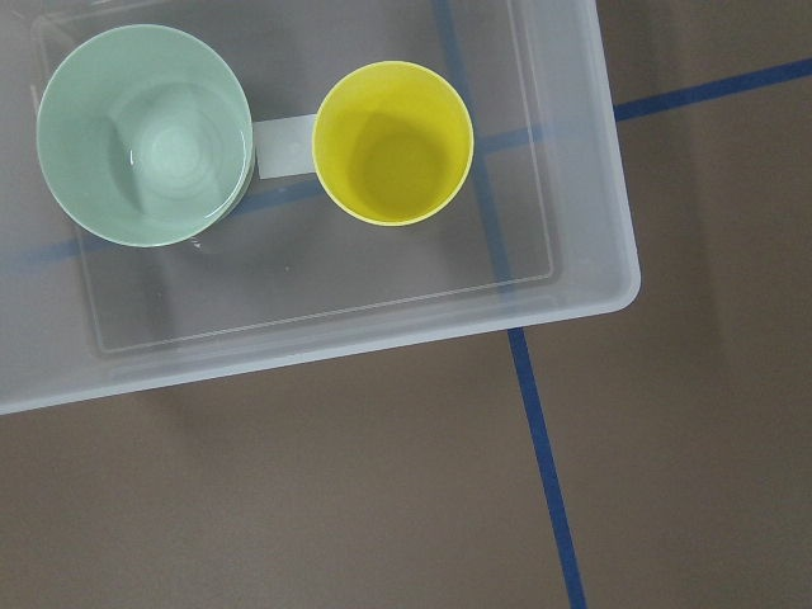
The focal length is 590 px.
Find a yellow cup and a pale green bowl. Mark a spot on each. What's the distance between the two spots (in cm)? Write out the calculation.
Yellow cup: pixel (393, 132), depth ≈ 35.1 cm
Pale green bowl: pixel (145, 136), depth ≈ 36.3 cm
Difference in the image plane ≈ 15.3 cm
Depth difference = 36.3 − 35.1 = 1.2 cm
Distance = √(difference in the image plane² + depth difference²) = √(15.3² + 1.2²) = 15.3 cm
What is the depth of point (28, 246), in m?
0.34
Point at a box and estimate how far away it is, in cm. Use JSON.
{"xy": [292, 282], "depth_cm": 36.6}
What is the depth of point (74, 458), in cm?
37.7
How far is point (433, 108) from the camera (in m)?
0.31
